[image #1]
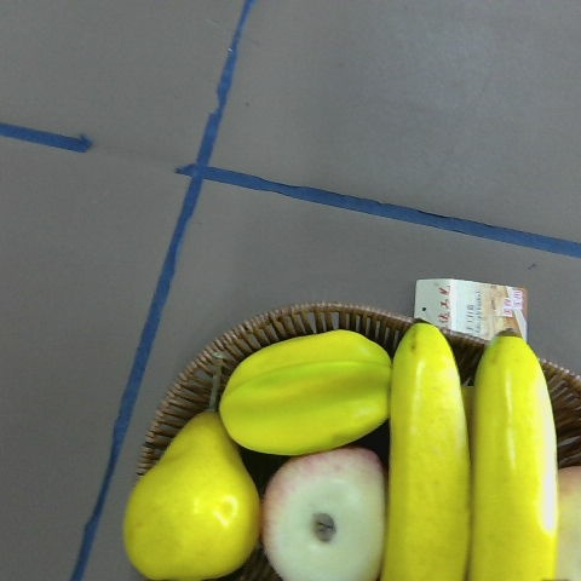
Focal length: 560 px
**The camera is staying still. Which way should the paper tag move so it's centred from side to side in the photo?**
Left

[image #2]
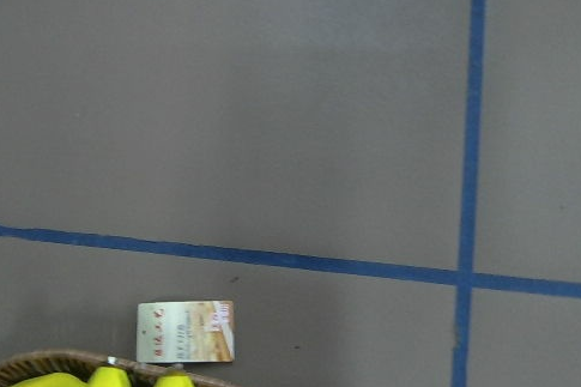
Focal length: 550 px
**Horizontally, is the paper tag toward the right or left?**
Left

